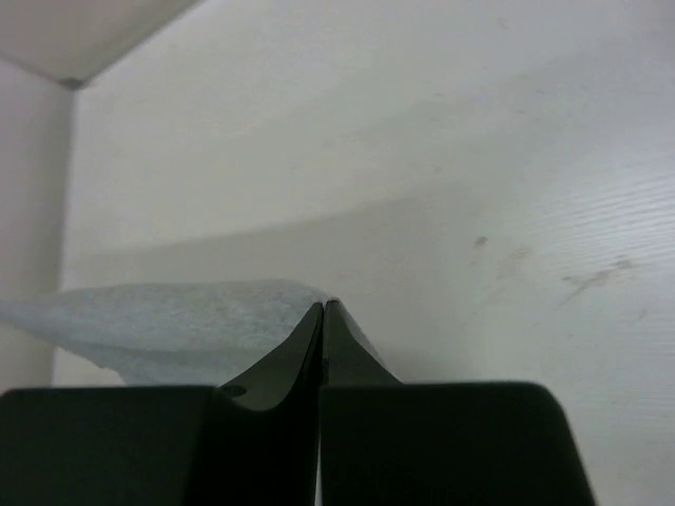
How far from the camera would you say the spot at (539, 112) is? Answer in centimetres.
From the viewpoint of this photo, the spot at (539, 112) is 32.3 centimetres away.
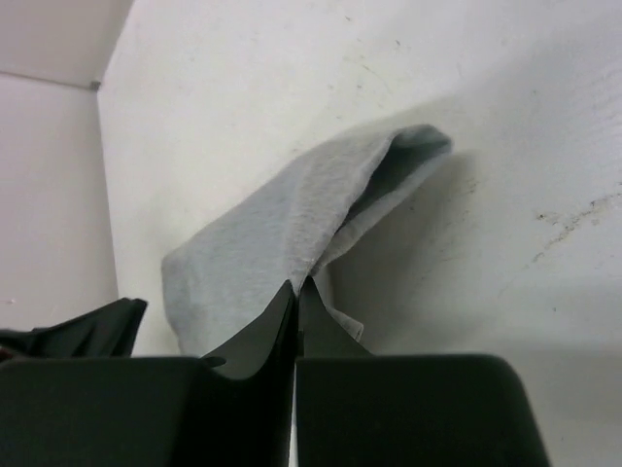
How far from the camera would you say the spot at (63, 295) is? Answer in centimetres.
From the viewpoint of this photo, the spot at (63, 295) is 75.1 centimetres away.
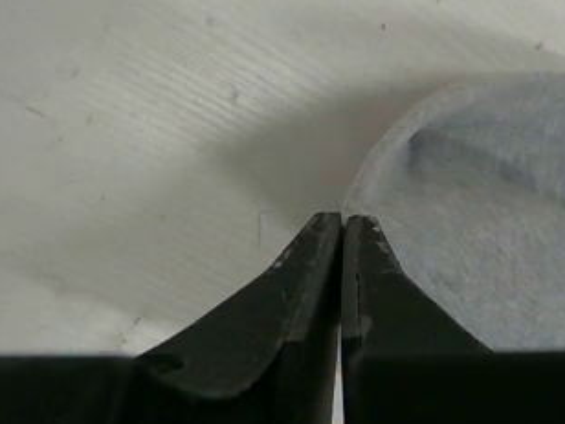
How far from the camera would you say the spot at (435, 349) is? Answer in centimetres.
From the viewpoint of this photo, the spot at (435, 349) is 7.8 centimetres away.
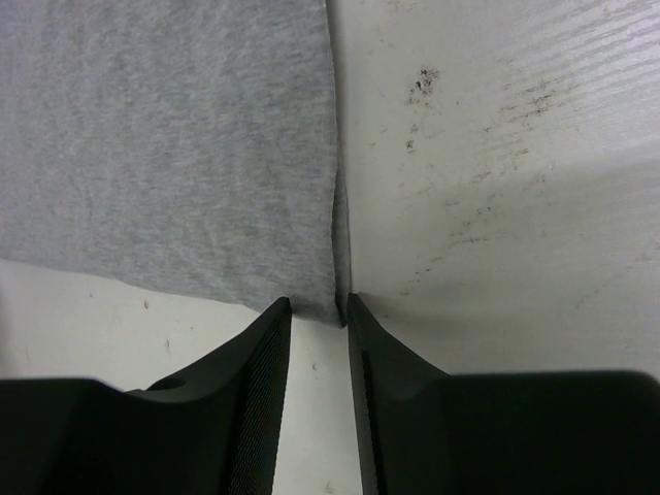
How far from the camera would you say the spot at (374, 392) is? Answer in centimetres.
From the viewpoint of this photo, the spot at (374, 392) is 6.4 centimetres away.
